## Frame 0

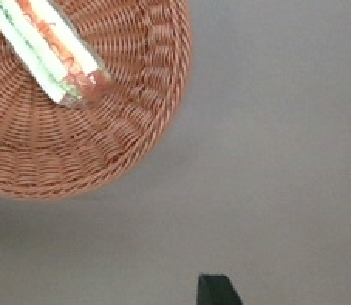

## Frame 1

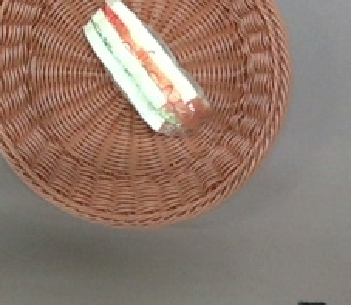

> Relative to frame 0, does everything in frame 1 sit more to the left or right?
right
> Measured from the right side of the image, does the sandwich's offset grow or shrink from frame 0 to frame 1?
shrink
